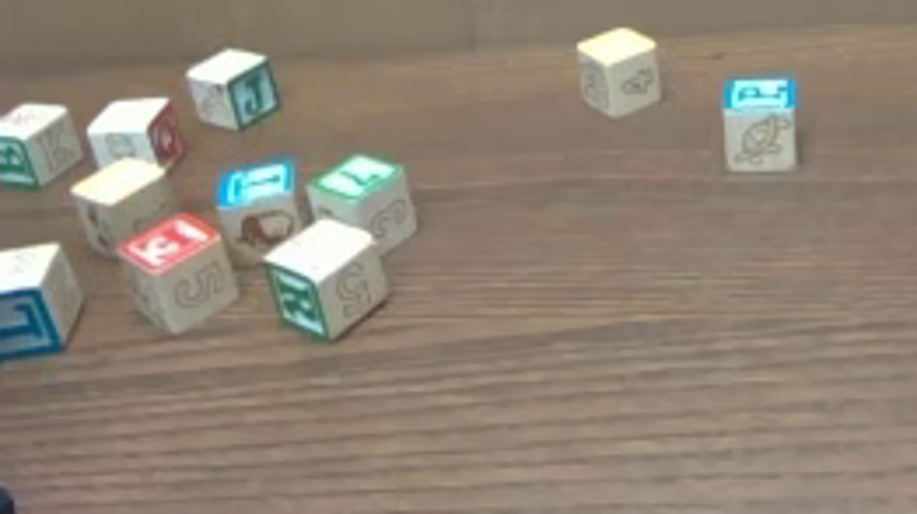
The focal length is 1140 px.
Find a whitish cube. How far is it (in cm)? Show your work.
Location: (358, 194)
Opposite edges: (326, 176), (414, 219)
Apparent size = sqrt((414 - 326)^2 + (219 - 176)^2) = 98 px
Real size: about 4.0 cm
Depth = focal length * real size / apparent size = 1140 * 4.0 / 98 = 46.5 cm
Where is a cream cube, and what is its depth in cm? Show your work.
Location: (327, 274)
Opposite edges: (277, 311), (378, 248)
Apparent size = sqrt((378 - 277)^2 + (311 - 248)^2) = 119 px
Real size: about 4.4 cm
Depth = focal length * real size / apparent size = 1140 * 4.4 / 119 = 42.2 cm
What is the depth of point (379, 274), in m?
0.427
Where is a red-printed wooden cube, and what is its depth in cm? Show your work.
Location: (180, 260)
Opposite edges: (133, 296), (224, 251)
Apparent size = sqrt((224 - 133)^2 + (296 - 251)^2) = 102 px
Real size: about 3.7 cm
Depth = focal length * real size / apparent size = 1140 * 3.7 / 102 = 41.4 cm
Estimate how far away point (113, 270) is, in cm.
47.7
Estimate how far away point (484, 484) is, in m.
0.342
